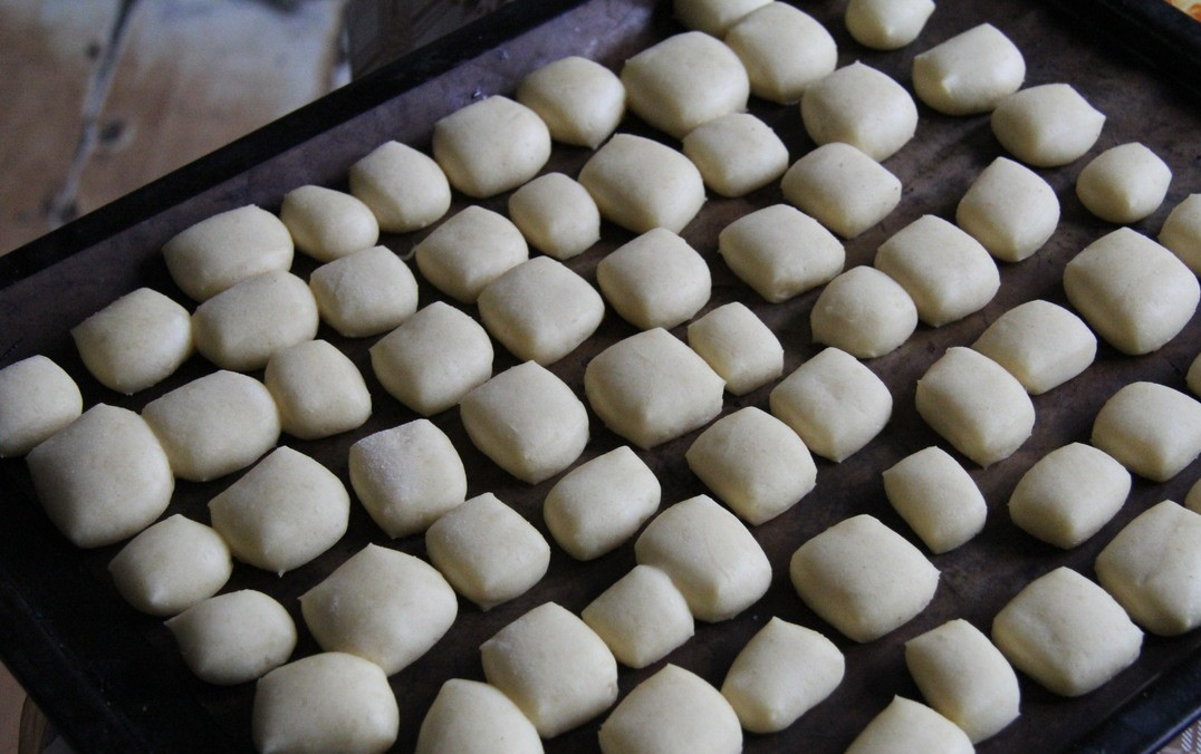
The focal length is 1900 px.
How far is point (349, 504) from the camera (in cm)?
52.0
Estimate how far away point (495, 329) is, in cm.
55.4
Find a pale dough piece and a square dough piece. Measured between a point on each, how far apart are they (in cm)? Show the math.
Pale dough piece: pixel (381, 608), depth ≈ 48.6 cm
Square dough piece: pixel (1067, 632), depth ≈ 48.3 cm
Gap in the image plane ≈ 17.5 cm
Depth gap = 48.6 - 48.3 = 0.3 cm
Total distance = √(gap in the image plane² + depth gap²) = √(17.5² + 0.3²) = 17.5 cm
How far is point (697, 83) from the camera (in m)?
0.602
